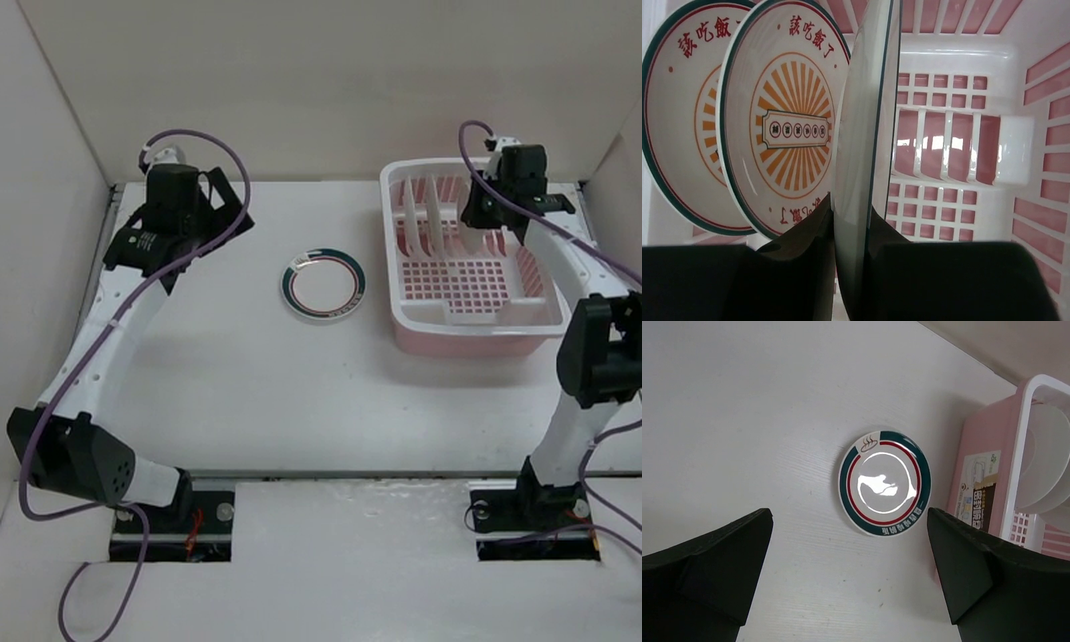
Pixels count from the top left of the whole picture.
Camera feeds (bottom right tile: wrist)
<question>How far away from the fingertips is the label at [980, 492]? Answer in cm. Tell me briefly.</question>
<answer>The separation between the fingertips and the label at [980, 492] measures 36 cm.</answer>
